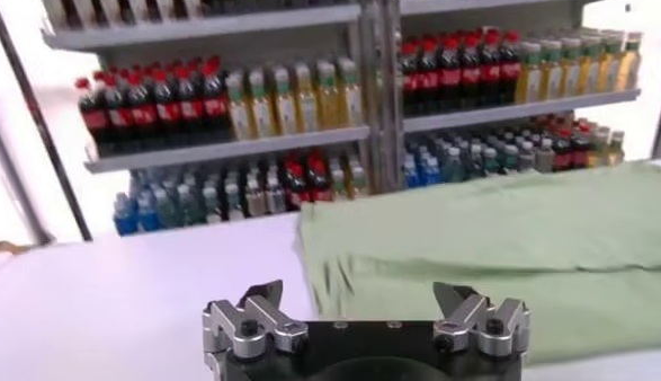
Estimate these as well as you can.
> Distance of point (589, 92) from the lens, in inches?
50.8 in
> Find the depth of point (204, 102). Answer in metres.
1.146 m
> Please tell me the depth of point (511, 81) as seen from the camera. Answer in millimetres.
1252 mm
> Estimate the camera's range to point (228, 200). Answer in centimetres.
125.5 cm
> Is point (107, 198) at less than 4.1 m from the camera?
yes
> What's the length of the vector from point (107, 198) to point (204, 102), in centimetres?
91.0 cm
